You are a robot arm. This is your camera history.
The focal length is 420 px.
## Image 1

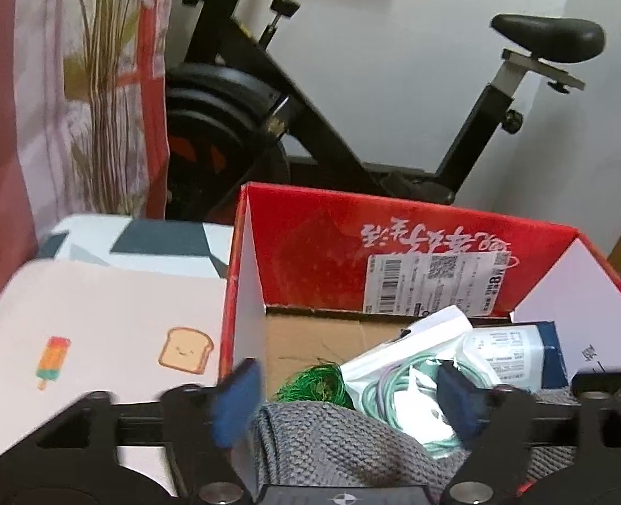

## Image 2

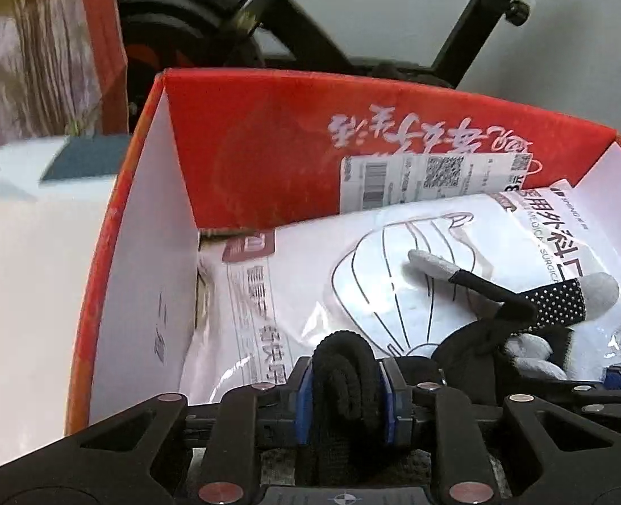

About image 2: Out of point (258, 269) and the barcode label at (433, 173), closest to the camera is point (258, 269).
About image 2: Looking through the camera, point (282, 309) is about 0.194 metres away.
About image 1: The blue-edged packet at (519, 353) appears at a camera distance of 0.285 metres.
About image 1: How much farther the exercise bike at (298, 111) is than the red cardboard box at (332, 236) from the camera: 0.481 metres.
